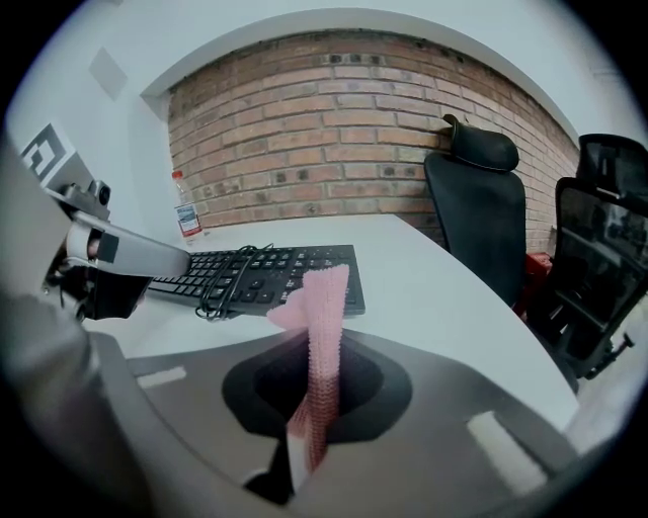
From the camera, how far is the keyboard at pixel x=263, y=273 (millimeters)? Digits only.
184
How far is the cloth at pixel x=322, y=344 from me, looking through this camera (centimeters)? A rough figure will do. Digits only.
8
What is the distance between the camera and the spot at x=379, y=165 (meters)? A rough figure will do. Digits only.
0.45
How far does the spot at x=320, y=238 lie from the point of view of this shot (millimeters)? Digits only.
346
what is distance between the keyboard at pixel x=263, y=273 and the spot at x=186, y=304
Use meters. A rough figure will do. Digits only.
0.12
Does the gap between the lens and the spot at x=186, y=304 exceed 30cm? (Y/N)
N
